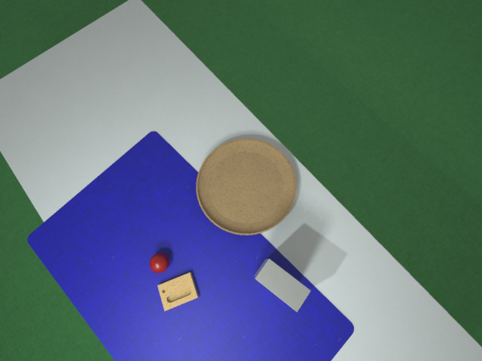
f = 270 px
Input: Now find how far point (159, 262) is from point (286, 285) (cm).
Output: 28
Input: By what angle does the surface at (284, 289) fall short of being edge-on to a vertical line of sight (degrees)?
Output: 90
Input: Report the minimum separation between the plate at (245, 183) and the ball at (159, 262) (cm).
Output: 12
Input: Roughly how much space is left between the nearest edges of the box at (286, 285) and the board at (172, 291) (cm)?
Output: 13
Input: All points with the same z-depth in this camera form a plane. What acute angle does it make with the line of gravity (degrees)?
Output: 73
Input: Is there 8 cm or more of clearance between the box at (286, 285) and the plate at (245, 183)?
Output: no
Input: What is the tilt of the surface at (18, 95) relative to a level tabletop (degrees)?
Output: 0
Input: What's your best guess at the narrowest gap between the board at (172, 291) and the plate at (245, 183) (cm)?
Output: 12
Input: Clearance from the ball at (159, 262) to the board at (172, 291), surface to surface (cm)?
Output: 2
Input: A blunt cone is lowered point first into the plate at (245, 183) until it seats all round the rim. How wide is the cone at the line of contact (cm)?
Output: 23
